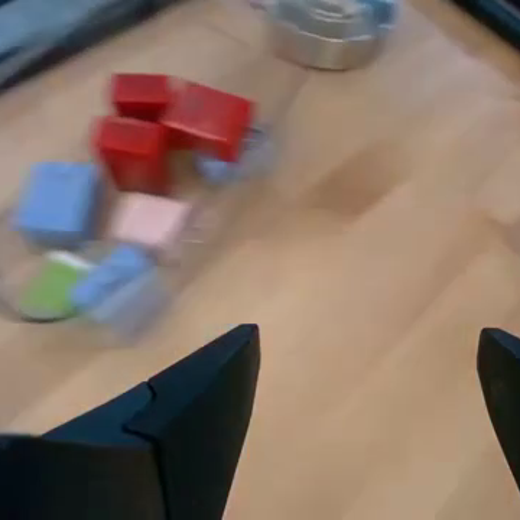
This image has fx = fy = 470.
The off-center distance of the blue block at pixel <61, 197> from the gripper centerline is 19.7 cm left.
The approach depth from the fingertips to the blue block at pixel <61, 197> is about 22.9 cm.
